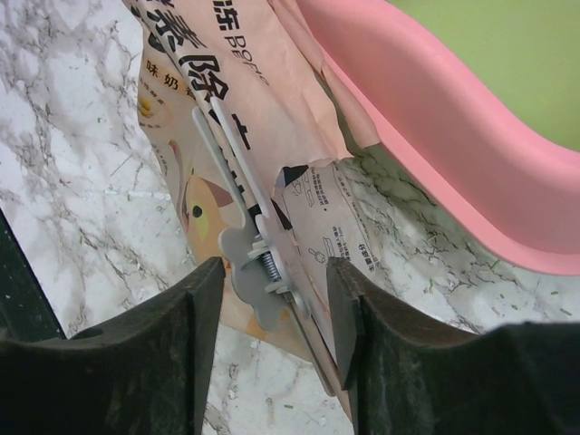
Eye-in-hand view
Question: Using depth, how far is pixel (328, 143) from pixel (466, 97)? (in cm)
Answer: About 7.6cm

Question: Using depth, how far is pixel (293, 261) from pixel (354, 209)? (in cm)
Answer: About 8.5cm

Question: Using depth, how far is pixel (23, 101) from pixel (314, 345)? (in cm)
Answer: About 43.6cm

